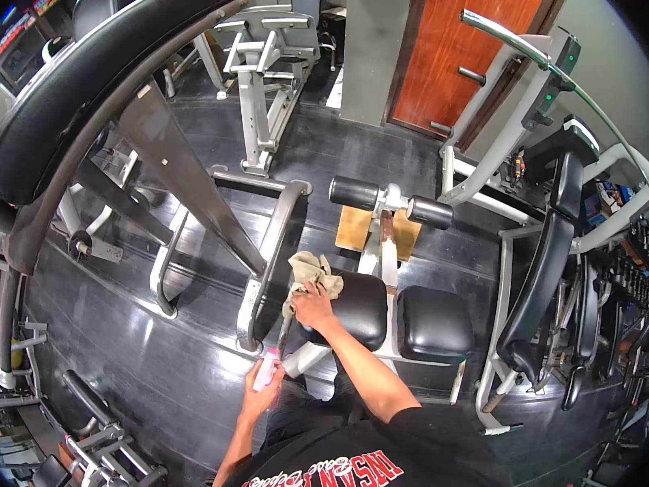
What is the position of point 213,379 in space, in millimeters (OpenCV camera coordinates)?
(-681, 843, 1262)

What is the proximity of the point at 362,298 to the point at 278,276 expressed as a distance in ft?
2.731

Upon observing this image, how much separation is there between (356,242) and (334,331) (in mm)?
881

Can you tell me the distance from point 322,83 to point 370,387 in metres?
2.166

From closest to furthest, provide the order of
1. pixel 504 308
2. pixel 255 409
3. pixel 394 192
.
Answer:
pixel 255 409, pixel 394 192, pixel 504 308

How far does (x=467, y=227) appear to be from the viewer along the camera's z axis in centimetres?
146.1

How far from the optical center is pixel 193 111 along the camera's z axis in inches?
72.84

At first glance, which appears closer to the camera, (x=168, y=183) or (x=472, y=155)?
(x=168, y=183)

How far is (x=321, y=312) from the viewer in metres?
0.537

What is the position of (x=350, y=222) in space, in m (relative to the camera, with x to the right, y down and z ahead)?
(0.138, -0.112, 1.322)

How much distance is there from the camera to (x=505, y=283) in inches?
52.56

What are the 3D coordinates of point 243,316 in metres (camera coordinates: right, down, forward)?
(-0.398, 0.359, 1.148)

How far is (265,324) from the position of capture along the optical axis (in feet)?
4.644

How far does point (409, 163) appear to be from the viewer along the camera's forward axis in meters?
1.588

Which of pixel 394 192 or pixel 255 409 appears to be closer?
pixel 255 409

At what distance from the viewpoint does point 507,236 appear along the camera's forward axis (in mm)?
1427

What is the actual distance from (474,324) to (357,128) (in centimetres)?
160.2

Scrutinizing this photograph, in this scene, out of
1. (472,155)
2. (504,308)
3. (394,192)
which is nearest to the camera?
(394,192)

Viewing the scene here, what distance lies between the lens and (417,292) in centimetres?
72.5

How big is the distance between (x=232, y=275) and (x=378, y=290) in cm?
104.2

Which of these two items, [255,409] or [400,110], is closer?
[255,409]

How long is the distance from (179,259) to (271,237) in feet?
2.471

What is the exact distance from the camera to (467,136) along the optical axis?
1.518 meters
